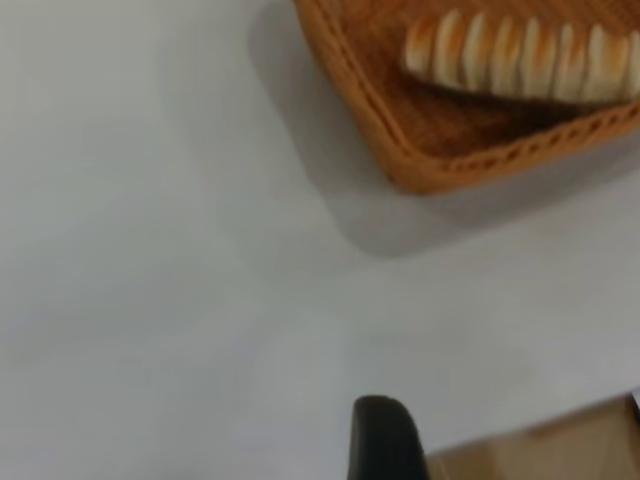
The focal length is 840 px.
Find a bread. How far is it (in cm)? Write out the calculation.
Location: (506, 58)
Endpoints: (532, 98), (540, 22)
Size in pixels = √((540 − 532)² + (98 − 22)²) = 76 px
Real size ≈ 4.4 cm
Depth = focal length × real size / size in pixels = 840 × 4.4 / 76 = 48.6 cm
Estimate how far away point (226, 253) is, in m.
0.494
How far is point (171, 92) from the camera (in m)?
0.536
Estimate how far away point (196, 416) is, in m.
0.456
